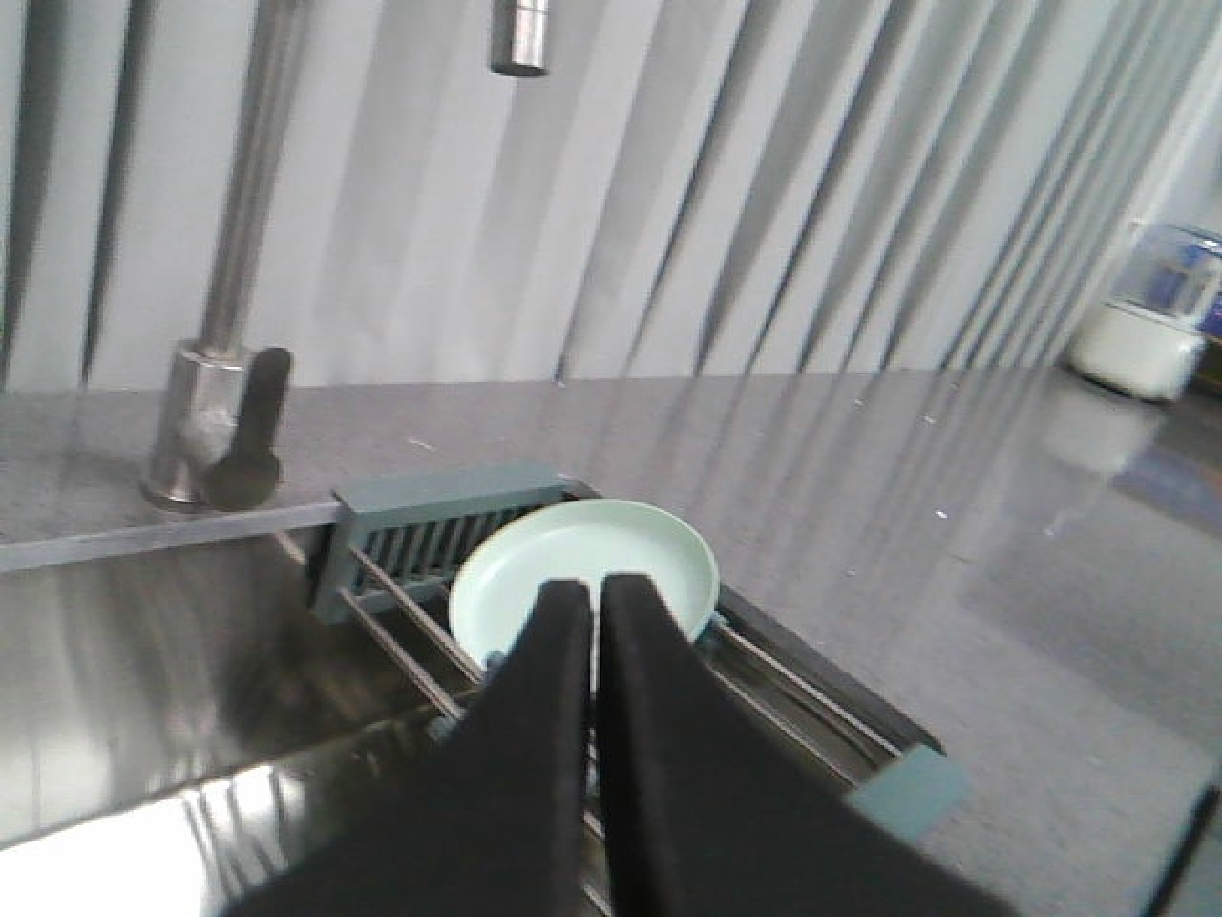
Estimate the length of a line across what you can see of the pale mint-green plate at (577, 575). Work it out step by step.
Actual span: about 18.2 cm
Opposite edges: (452, 589), (714, 561)
Span in the image = sqrt((714 - 452)^2 + (589 - 561)^2) = 263 px
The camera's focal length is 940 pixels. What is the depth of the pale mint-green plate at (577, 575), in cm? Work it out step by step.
Depth = focal length * actual span / span in the image = 940 * 18.2 / 263 = 65.0 cm
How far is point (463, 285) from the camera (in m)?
0.822
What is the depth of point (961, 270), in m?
1.496
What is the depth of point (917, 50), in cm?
112.0
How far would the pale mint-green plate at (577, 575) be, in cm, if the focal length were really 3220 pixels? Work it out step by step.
Depth = focal length * actual span / span in the image = 3220 * 18.2 / 263 = 222.8 cm
